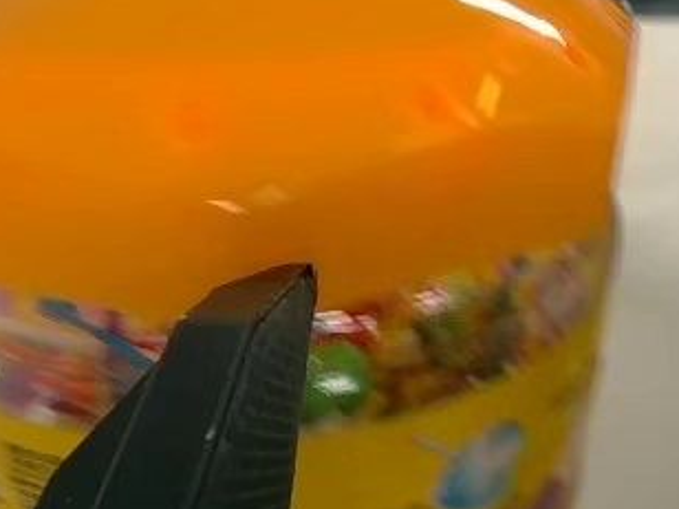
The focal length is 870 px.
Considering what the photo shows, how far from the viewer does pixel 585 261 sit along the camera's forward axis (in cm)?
12.9

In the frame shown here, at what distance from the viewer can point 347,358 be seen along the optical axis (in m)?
0.12

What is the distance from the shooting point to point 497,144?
0.364 ft

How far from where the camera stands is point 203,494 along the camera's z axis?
0.07 meters

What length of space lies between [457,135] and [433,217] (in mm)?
11

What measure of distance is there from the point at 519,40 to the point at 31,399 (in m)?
0.08

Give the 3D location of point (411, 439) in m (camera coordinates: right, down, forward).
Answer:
(0.010, 0.026, 0.124)

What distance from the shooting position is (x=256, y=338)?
83 mm

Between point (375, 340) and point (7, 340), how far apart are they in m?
0.05

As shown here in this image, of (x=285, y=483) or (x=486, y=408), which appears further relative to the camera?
(x=486, y=408)

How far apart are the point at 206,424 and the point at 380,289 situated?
4.6 cm

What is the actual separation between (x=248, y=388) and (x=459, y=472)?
64 mm

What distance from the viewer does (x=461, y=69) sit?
4.45 inches

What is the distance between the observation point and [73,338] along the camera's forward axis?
0.12 metres

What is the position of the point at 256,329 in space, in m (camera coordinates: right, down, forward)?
(-0.008, 0.007, 0.084)

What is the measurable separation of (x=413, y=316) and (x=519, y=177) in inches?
0.91

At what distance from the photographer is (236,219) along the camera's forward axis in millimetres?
103

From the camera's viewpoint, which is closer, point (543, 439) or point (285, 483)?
point (285, 483)

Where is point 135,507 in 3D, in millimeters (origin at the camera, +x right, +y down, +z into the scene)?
(-14, 18, 64)

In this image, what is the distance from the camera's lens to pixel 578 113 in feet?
0.39
